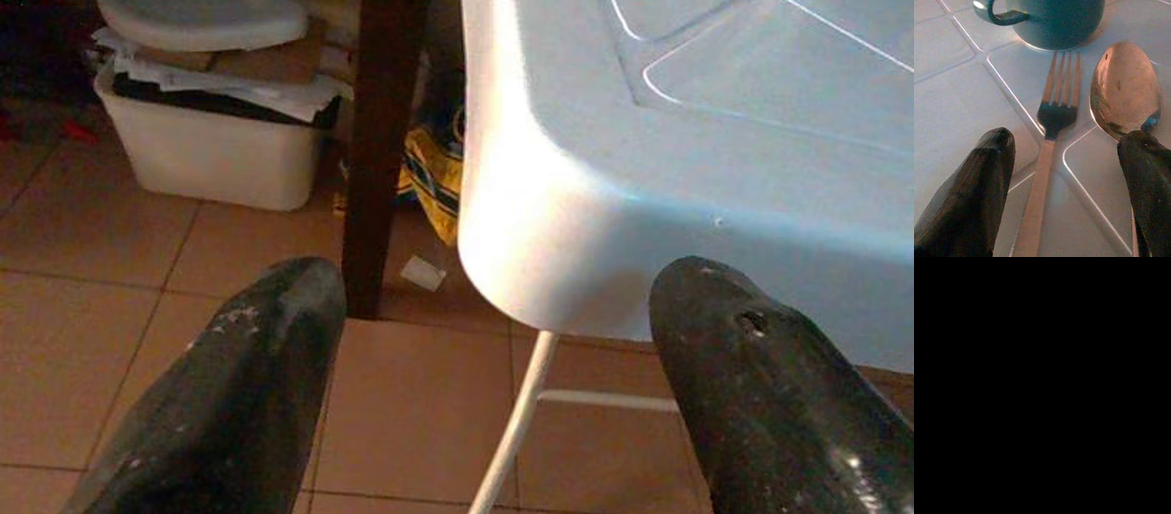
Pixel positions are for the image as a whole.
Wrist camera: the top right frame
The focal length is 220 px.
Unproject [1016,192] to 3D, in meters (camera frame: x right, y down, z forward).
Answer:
(-0.012, 0.029, 0.102)

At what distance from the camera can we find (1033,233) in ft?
0.30

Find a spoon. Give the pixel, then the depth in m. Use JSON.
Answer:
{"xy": [1126, 91], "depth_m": 0.118}

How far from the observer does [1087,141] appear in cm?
12.1

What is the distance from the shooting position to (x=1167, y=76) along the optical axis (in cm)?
15.0

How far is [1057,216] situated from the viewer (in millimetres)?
95

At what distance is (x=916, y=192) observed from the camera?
4.11 inches

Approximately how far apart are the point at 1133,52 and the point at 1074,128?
2.17 inches

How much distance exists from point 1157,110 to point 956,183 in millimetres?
103

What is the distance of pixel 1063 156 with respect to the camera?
4.51 inches

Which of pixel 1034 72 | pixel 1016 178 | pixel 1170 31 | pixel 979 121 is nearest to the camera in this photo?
pixel 1016 178

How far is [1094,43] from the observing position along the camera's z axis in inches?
7.11

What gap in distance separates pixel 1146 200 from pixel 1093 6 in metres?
0.14

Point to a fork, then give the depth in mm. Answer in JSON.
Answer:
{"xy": [1048, 147], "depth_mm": 117}

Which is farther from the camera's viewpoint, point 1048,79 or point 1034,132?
point 1048,79

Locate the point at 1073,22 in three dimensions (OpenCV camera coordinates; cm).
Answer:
(2.2, -7.5, 15.6)

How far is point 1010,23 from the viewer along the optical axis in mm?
147

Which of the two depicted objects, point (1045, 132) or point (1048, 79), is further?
point (1048, 79)

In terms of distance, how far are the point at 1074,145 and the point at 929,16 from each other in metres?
0.21
